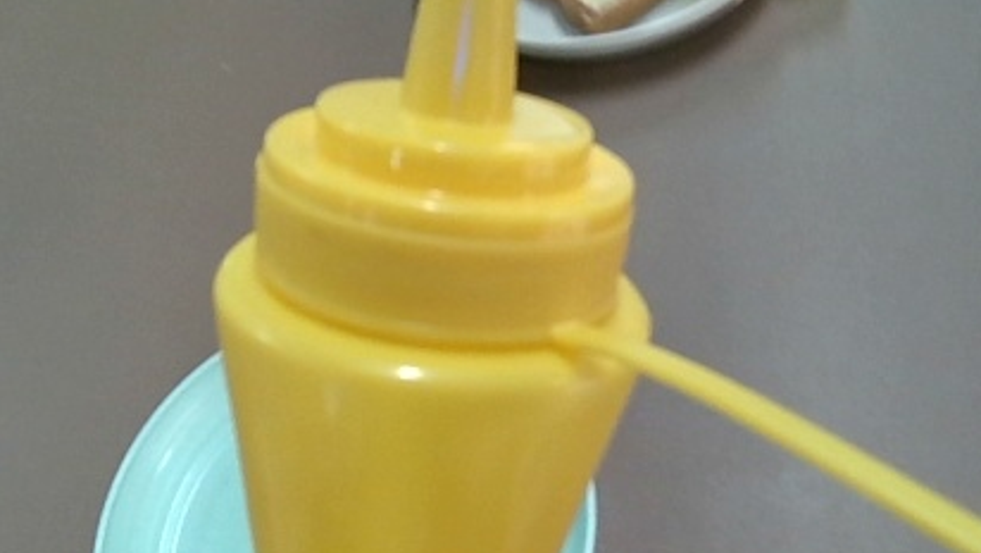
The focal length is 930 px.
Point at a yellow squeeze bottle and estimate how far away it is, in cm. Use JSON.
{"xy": [441, 218], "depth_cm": 8.5}
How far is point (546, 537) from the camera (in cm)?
10.3
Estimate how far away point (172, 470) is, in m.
0.38
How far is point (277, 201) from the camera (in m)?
0.09
